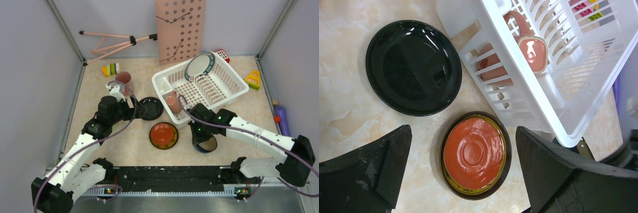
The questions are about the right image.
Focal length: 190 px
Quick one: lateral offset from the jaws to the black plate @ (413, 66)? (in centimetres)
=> Left by 7.7 cm.
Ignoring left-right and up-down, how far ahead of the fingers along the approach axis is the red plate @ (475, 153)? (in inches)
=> About 2.8 in.
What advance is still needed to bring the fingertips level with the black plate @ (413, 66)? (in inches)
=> About 6.2 in.
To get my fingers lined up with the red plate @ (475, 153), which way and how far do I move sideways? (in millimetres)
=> Right by 22 mm.
